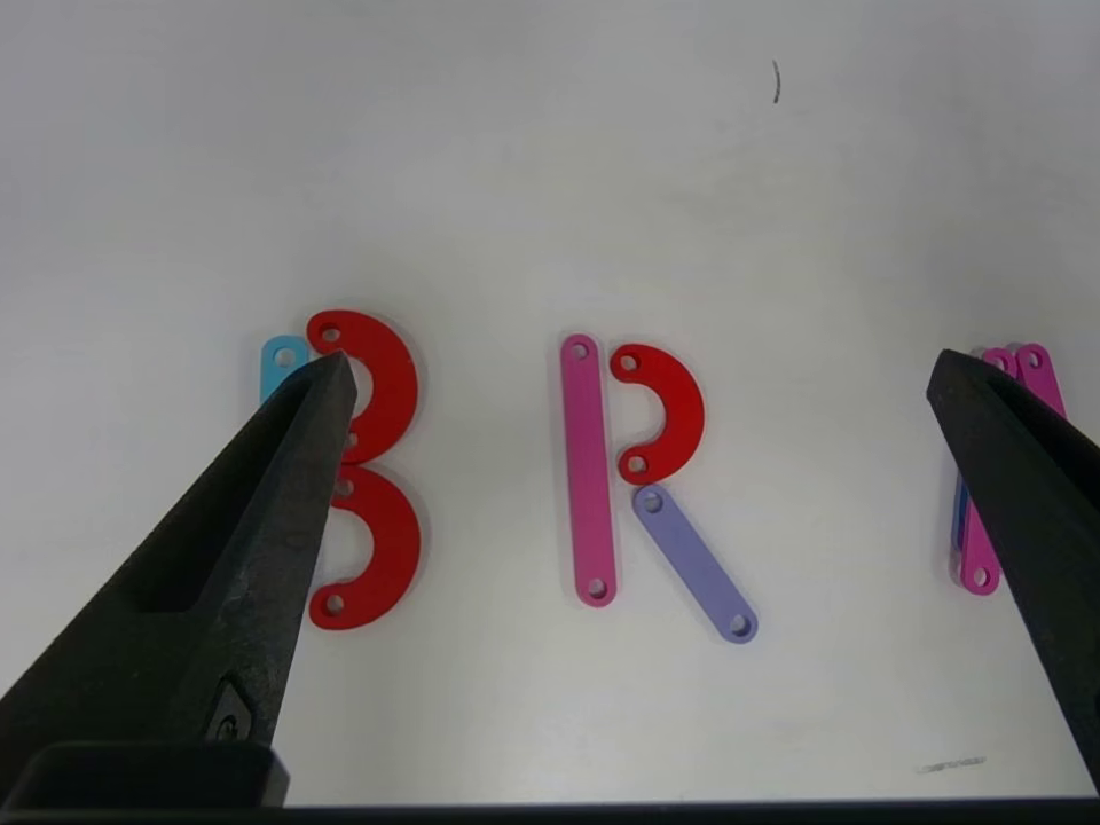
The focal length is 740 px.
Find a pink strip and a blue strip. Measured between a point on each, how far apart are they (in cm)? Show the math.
Pink strip: pixel (595, 571), depth ≈ 34.2 cm
Blue strip: pixel (284, 345), depth ≈ 33.7 cm
Difference in the image plane ≈ 17.6 cm
Depth difference = 34.2 − 33.7 = 0.5 cm
Distance = √(difference in the image plane² + depth difference²) = √(17.6² + 0.5²) = 17.6 cm
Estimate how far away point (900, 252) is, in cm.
40.9
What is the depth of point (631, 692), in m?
0.339
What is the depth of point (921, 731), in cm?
35.8
